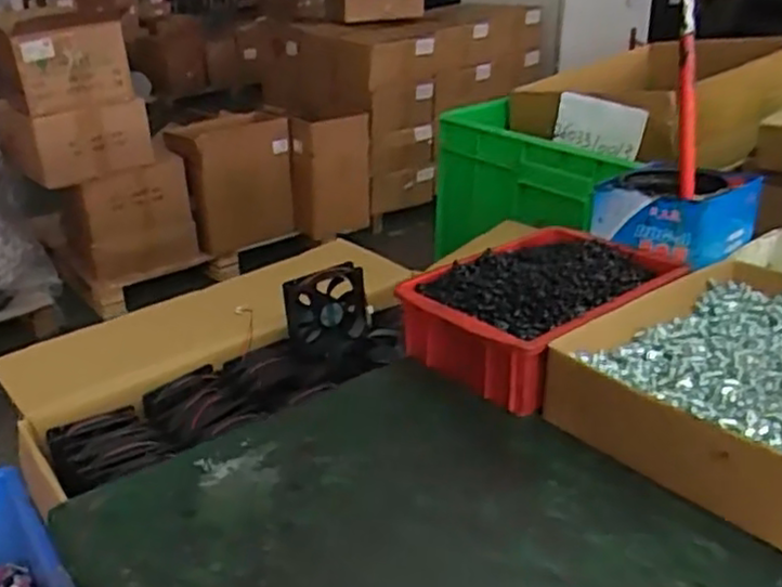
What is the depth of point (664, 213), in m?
0.594
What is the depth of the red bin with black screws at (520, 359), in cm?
57.1
